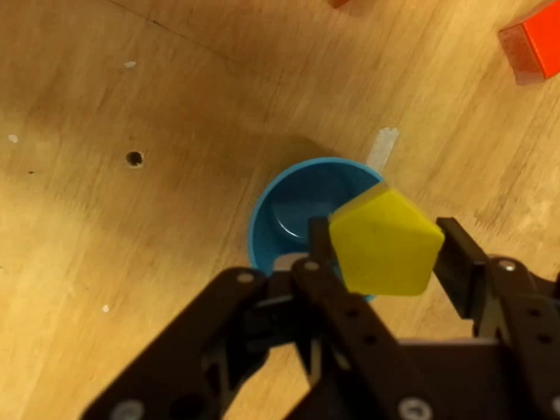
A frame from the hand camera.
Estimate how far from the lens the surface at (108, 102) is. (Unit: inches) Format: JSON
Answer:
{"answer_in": 10.2}
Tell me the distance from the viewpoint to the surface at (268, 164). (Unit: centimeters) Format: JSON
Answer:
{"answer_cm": 27.0}
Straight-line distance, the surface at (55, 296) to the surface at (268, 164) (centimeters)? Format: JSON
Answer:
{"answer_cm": 15.9}
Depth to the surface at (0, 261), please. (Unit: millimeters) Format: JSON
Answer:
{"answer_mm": 277}
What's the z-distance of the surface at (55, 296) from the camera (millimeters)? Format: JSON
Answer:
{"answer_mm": 283}
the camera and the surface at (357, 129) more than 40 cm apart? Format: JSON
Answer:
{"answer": false}
